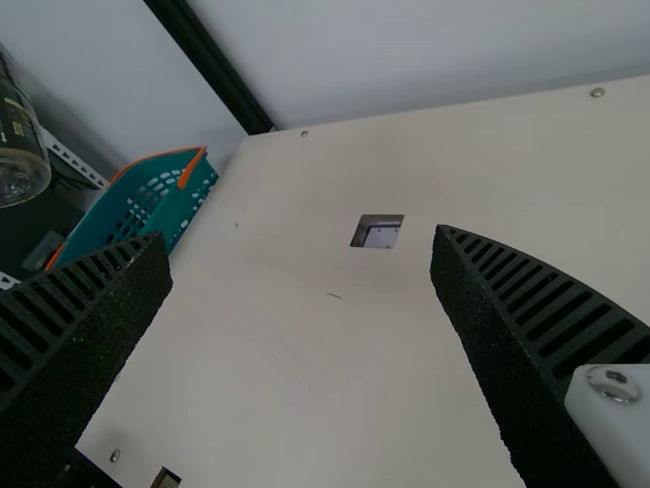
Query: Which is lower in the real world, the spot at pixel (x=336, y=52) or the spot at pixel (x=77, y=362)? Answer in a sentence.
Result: It's the spot at pixel (x=336, y=52).
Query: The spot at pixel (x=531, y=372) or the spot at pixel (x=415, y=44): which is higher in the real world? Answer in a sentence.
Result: It's the spot at pixel (x=531, y=372).
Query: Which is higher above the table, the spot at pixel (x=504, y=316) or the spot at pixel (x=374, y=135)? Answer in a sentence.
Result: It's the spot at pixel (x=504, y=316).
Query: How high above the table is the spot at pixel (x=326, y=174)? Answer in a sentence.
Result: It's 0.0 cm up.
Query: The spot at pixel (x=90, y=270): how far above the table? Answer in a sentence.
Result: It's 32.5 cm up.
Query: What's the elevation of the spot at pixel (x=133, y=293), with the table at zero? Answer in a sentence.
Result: Its height is 31.4 cm.
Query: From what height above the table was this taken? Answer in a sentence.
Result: The camera is at 36.6 cm.
